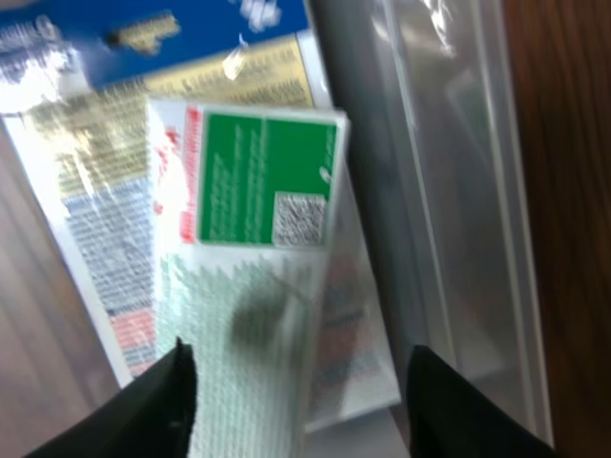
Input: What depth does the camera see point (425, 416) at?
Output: roughly 3.2 in
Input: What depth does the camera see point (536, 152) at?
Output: roughly 7.0 in
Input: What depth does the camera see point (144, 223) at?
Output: roughly 5.2 in
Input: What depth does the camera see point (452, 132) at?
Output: roughly 6.8 in
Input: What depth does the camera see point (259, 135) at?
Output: roughly 4.3 in
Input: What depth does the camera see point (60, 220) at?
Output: roughly 5.0 in
